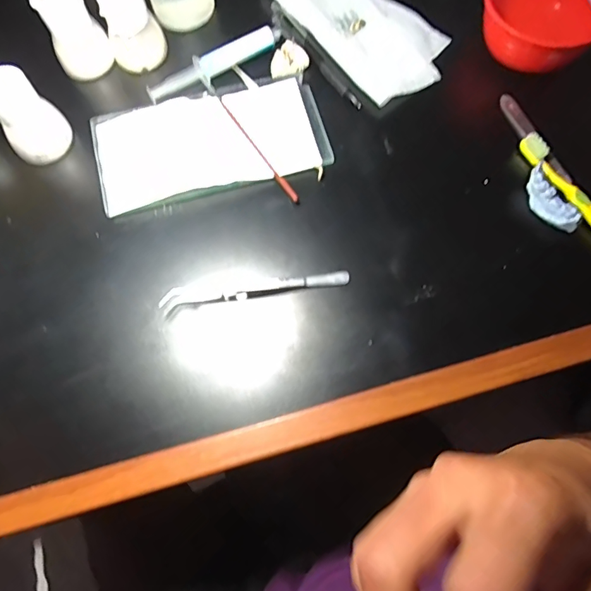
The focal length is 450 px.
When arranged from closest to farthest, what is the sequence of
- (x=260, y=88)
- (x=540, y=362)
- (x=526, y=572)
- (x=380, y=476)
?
(x=526, y=572) < (x=540, y=362) < (x=260, y=88) < (x=380, y=476)

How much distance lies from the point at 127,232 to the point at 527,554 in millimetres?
349

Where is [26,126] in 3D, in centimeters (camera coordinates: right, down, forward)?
(-22.2, -13.9, 37.4)

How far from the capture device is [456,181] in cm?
39.2

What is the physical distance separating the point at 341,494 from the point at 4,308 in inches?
17.09

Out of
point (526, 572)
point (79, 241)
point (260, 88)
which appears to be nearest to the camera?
point (526, 572)

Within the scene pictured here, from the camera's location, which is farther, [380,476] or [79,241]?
[380,476]

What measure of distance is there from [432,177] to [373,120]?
76 mm

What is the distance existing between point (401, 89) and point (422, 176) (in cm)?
8.8

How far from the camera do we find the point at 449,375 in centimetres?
32.3

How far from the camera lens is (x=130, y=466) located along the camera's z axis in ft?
1.026

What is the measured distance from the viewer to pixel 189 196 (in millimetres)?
384

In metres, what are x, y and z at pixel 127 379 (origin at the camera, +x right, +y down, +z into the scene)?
(-0.129, 0.065, 0.337)

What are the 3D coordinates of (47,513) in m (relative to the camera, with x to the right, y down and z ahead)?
(-0.170, 0.150, 0.298)

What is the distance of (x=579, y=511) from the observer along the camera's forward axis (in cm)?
15.6

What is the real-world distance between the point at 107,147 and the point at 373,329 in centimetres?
27.9

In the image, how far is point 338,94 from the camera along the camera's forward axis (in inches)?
16.37

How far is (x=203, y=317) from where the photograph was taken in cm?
35.3

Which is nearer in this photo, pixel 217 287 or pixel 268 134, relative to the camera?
pixel 217 287

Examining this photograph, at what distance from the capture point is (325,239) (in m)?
0.374

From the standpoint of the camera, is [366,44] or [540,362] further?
[366,44]

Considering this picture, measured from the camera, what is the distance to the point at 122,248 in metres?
0.372

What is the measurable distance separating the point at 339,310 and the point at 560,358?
16.6 centimetres
